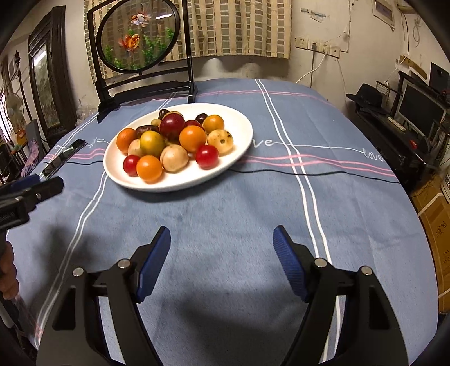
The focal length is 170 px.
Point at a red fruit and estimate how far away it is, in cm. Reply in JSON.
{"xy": [207, 156], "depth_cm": 22.5}
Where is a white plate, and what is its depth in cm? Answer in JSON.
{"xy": [238, 125], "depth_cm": 29.0}
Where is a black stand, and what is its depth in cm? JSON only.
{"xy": [108, 103], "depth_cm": 48.8}
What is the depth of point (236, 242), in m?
0.166
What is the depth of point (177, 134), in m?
0.241
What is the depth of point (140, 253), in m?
0.080
